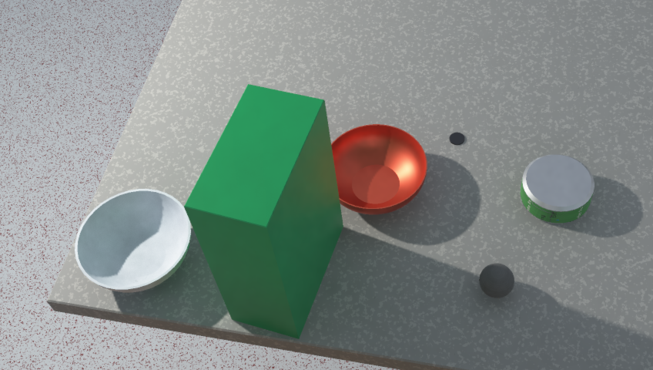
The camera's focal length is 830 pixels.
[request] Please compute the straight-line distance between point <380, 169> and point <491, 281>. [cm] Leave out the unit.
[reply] 22.5
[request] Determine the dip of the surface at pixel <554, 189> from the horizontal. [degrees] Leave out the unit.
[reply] 0
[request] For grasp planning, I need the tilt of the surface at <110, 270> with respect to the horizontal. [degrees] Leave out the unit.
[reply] 38
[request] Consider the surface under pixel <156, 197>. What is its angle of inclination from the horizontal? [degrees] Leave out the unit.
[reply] 73
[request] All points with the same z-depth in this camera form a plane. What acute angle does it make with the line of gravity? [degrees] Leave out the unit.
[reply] 54
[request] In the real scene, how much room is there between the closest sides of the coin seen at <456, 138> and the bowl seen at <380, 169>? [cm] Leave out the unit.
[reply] 6.1
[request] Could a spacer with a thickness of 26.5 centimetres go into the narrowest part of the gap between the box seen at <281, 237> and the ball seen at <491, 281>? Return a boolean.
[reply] False
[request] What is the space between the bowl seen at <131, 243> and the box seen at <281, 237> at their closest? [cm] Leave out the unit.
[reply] 6.9
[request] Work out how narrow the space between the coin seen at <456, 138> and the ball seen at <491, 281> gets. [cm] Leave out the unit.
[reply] 19.6
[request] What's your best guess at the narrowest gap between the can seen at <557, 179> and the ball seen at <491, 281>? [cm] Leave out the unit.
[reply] 9.0
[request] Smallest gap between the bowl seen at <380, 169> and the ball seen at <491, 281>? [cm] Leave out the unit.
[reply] 12.2
